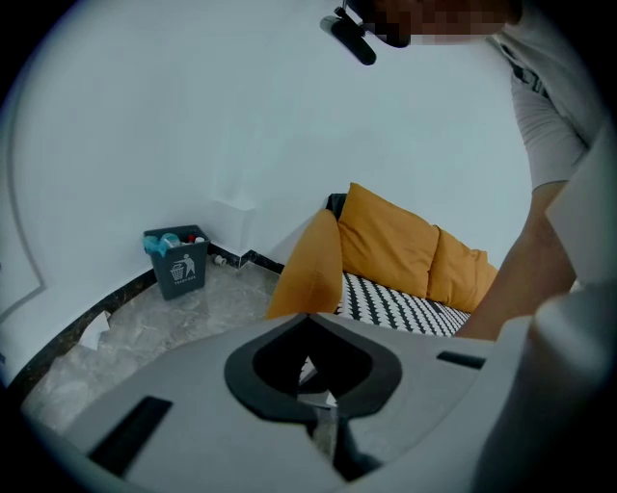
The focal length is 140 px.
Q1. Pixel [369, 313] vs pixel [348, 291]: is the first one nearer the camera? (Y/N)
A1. Y

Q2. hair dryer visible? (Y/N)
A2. N

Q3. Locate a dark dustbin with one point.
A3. [178, 259]

